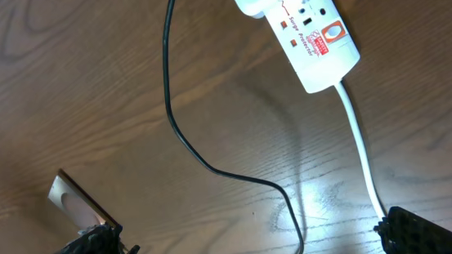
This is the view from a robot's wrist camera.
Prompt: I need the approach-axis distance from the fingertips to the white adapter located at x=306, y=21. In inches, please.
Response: About 9.3 inches, forward only.

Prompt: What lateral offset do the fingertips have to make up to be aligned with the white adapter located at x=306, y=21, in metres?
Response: Close to 0.068 metres right.

